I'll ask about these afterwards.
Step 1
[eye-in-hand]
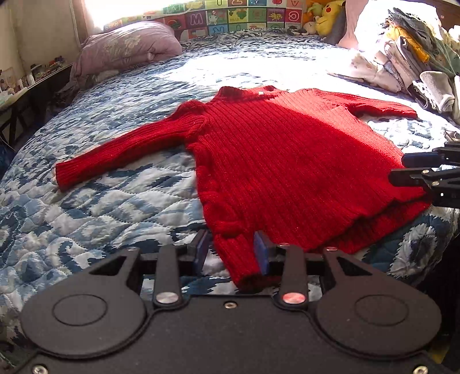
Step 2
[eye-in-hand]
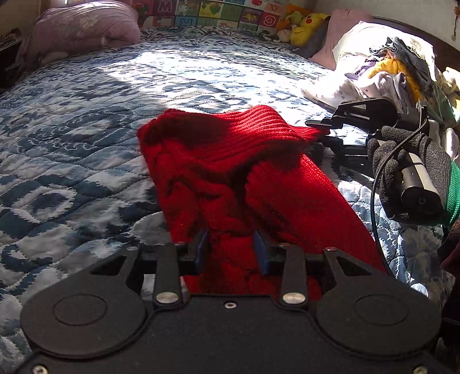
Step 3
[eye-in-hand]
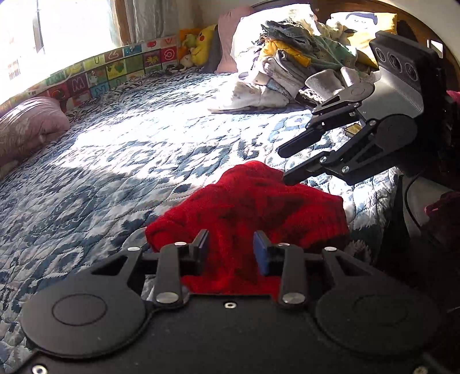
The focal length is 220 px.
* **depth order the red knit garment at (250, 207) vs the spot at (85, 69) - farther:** The spot at (85, 69)
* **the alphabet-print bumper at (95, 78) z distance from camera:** 130.1 cm
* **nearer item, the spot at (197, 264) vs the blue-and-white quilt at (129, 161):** The spot at (197, 264)
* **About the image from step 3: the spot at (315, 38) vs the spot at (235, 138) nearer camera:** The spot at (235, 138)
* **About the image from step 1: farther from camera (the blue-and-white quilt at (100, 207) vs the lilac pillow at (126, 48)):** The lilac pillow
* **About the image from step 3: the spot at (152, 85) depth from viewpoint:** 144.1 cm
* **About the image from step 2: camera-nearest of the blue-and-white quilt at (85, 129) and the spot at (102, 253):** The spot at (102, 253)
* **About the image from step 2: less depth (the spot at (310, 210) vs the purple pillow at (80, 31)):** The spot at (310, 210)
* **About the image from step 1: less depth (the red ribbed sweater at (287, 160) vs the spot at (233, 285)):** The spot at (233, 285)
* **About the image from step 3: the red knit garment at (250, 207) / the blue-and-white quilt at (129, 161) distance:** 37.8 cm
